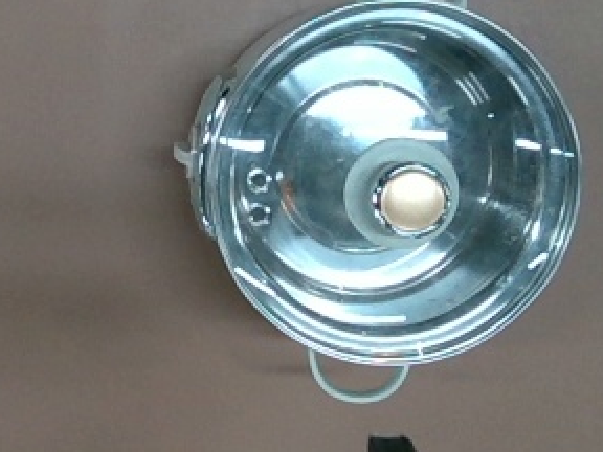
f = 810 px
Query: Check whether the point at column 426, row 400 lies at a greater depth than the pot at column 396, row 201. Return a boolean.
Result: true
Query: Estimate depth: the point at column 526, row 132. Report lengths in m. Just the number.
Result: 0.573
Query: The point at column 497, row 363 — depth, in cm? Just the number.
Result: 71.3
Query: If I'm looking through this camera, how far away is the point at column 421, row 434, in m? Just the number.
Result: 0.718
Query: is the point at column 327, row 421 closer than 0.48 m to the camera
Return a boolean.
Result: false
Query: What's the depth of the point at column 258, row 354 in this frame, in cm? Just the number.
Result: 68.9
